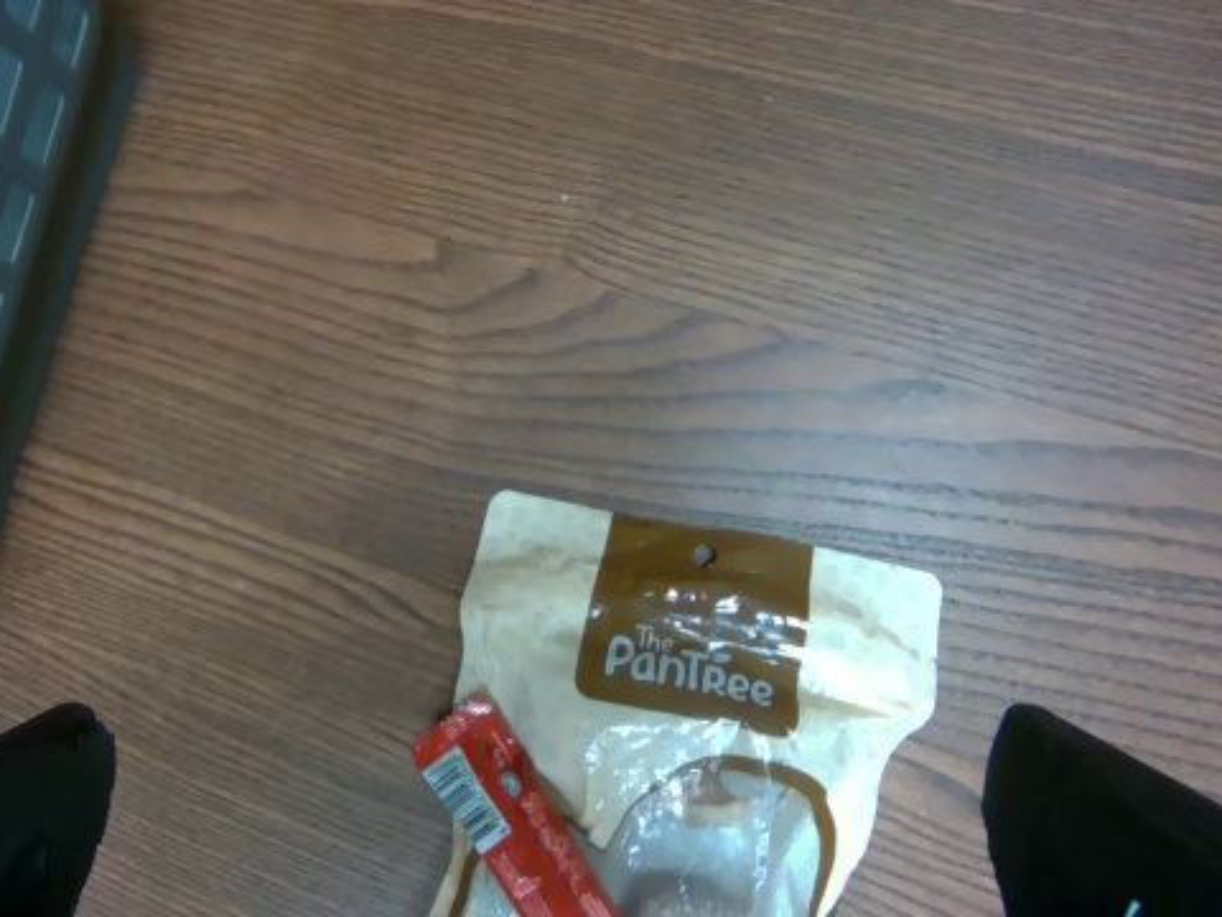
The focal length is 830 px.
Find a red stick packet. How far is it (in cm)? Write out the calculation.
Location: (472, 760)
Edge pixels: (477, 850), (552, 801)
Size in pixels = √((552 - 477)² + (850 - 801)²) = 90 px
Physical size ≈ 2.9 cm
Distance from the camera = focal length · physical size / size in pixels = 830 · 2.9 / 90 = 26.7 cm
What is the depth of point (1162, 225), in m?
0.277
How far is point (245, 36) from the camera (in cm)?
33.5
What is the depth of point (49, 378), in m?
0.333
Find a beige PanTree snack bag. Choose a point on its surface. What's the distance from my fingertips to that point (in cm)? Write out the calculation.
Where the fingertips would meet: at (526, 753), depth ≈ 9.5 cm
Beige PanTree snack bag: at (698, 661), depth ≈ 27.6 cm
Forward = object depth - fingertip depth = 27.6 - 9.5 = 18.1 cm
Right of the fingertips ≈ 5.5 cm
Down from the fingertips ≈ 3.3 cm
Total distance = √(forward² + right² + down²) = √(18.1² + 5.5² + 3.3²) = 19.2 cm
